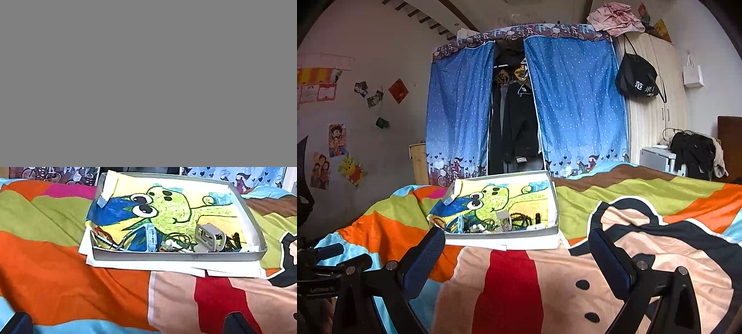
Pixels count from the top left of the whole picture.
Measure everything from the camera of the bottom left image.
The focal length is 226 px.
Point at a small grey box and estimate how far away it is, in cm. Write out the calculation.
Location: (211, 236)
Opposite edges: (210, 223), (210, 252)
Span in the image = 252 - 223 = 29 px
True span ≈ 5.2 cm
Distance from the camera = focal length * true span / span in the image = 226 * 5.2 / 29 = 40.5 cm
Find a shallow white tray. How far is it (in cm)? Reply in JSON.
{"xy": [257, 231], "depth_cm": 43.0}
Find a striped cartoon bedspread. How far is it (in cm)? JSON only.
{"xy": [15, 266], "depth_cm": 35.9}
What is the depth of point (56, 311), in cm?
29.0
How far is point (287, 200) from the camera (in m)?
0.64
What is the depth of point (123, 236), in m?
0.44
